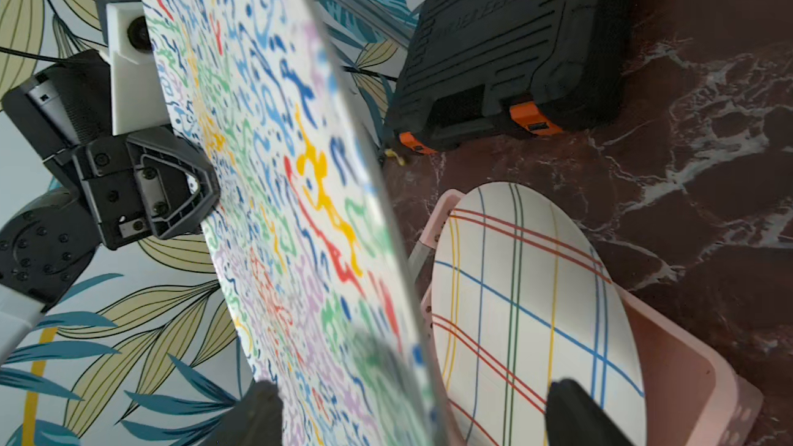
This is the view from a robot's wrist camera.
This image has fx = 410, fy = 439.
the black tool case located at (522, 39) horizontal offset from tool tip	Right 11.9 centimetres.
the black tool case located at (522, 39) forward offset from the jaw tips along the approach axis	40.7 centimetres.
